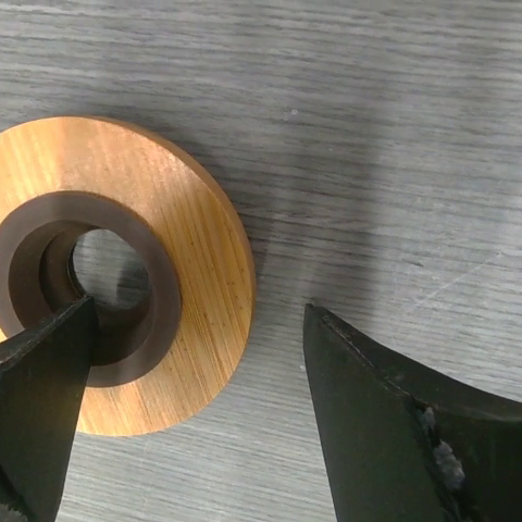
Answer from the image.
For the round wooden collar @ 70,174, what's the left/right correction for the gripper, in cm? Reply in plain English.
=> Measured sideways from the fingers, the position of the round wooden collar @ 70,174 is 3.3 cm to the left.
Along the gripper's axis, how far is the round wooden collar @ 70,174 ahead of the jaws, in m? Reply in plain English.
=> Moving straight along its axis, the tool tip reaches the level of the round wooden collar @ 70,174 after 0.016 m.
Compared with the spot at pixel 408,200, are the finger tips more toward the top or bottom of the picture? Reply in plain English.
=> The finger tips are closer to the bottom edge than the spot at pixel 408,200.
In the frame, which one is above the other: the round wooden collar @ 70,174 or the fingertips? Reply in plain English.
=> The round wooden collar @ 70,174 appears above the fingertips in the frame.
